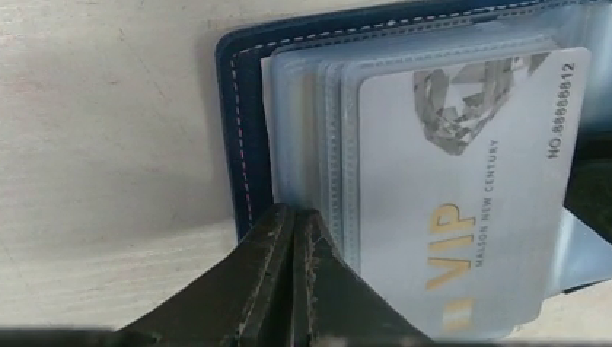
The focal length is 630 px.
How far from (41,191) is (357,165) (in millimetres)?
69

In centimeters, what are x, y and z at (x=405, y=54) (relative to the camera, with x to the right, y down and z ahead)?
(2.1, -2.5, 13.2)

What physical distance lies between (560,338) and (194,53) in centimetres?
17.9

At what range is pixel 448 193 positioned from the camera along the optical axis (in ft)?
0.491

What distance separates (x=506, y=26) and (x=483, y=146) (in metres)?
0.028

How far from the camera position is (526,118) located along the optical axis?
144 millimetres

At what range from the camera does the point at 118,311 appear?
16.3cm

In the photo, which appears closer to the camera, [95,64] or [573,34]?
[95,64]

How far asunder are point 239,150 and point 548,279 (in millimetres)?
100

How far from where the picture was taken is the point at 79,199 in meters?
0.141

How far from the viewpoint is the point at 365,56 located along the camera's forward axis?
131 millimetres

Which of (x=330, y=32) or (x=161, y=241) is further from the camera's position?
(x=161, y=241)

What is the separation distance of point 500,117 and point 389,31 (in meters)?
0.032

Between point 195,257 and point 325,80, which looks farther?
point 195,257

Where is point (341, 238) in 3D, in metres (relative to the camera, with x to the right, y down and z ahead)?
(0.009, 0.015, 0.151)

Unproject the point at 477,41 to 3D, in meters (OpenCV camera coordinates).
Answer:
(0.038, -0.029, 0.136)

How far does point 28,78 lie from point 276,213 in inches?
2.21

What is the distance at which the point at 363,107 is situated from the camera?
0.433ft

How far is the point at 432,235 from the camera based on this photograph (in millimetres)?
155

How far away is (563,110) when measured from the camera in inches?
5.73

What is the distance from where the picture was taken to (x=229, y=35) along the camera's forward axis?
129 mm
